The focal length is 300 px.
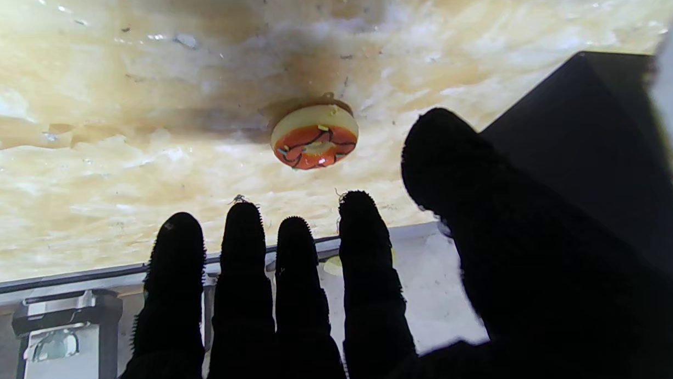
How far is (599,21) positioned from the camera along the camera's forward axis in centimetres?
14.7

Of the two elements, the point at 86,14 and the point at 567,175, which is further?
the point at 567,175

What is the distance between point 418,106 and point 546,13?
70 mm

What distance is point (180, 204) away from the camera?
0.786 ft

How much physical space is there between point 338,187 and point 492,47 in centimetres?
16.9

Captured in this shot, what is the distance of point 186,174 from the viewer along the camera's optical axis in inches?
7.77

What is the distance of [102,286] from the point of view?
363 millimetres

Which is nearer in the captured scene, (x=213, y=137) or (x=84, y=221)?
(x=213, y=137)

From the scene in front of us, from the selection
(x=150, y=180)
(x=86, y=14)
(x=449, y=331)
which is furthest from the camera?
(x=449, y=331)

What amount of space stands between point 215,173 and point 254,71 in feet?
0.327

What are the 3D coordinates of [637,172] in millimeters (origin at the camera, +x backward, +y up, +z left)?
(-143, 8, -138)

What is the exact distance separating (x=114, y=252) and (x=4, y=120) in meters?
0.246

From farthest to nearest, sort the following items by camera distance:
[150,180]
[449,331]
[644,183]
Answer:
[449,331], [150,180], [644,183]

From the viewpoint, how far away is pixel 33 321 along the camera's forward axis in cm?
33.4

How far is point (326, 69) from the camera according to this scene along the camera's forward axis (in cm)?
13.6

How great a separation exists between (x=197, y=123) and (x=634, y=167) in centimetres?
21.1

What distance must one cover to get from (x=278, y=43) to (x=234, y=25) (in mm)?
18

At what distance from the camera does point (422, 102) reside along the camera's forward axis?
7.02 inches

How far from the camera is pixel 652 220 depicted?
0.140 meters

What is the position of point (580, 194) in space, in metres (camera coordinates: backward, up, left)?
(-0.167, -0.003, -0.131)

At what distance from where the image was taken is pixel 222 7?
0.322 ft

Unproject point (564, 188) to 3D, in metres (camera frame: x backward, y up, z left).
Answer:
(-0.175, 0.001, -0.128)

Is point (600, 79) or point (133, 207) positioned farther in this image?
point (133, 207)
